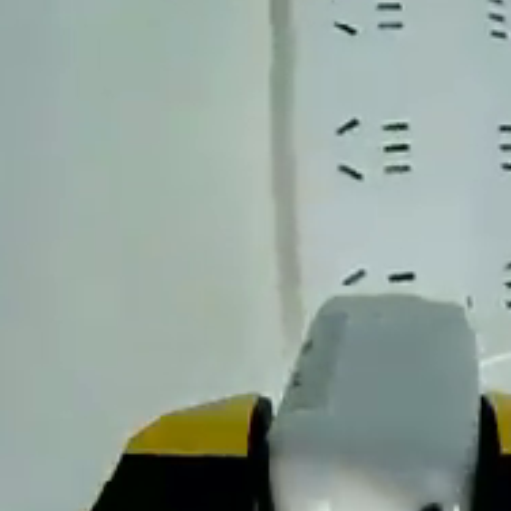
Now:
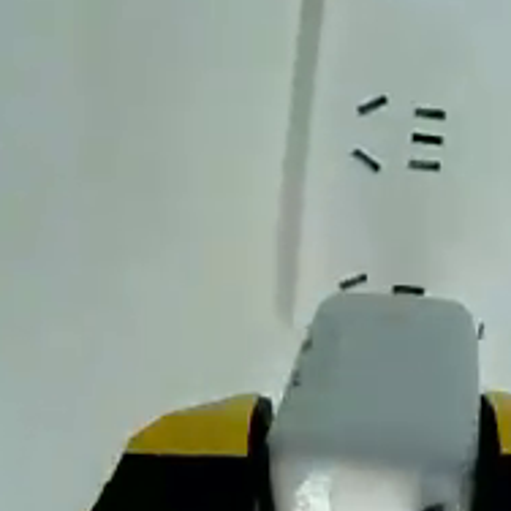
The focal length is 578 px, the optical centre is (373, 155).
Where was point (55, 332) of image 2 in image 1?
[77, 382]
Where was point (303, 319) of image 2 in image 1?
[306, 323]
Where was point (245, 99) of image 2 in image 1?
[234, 143]
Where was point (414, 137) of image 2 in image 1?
[386, 148]
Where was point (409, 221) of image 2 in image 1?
[393, 217]
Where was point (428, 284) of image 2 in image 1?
[416, 268]
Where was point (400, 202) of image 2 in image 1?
[383, 202]
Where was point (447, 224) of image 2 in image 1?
[424, 215]
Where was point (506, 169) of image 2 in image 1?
[463, 165]
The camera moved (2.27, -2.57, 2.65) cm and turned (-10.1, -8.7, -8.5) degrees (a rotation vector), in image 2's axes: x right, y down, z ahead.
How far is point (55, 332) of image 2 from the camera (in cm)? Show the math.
Same point in image 1: (77, 382)
Lens distortion: too large to triangulate
Depth by eye ≈ 15.9 cm
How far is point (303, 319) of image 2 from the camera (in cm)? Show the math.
Same point in image 1: (306, 323)
Lens distortion: too large to triangulate
Depth by eye ≈ 17.0 cm
